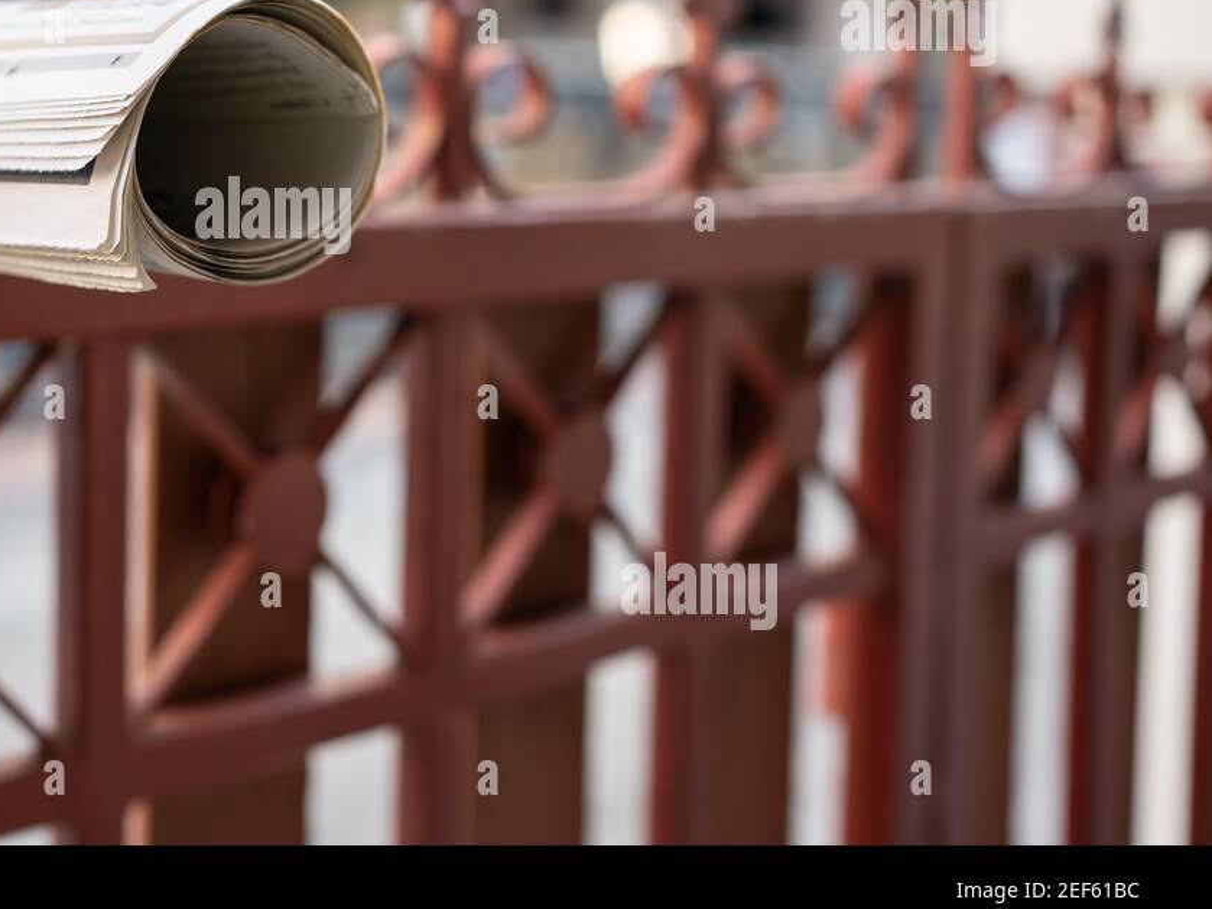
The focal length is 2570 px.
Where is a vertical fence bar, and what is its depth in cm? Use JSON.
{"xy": [967, 557], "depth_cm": 150.8}
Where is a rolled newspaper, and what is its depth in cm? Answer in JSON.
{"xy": [15, 135], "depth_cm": 83.8}
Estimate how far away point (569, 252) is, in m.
1.268
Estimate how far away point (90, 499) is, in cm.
111.5
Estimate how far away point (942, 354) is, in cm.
147.9
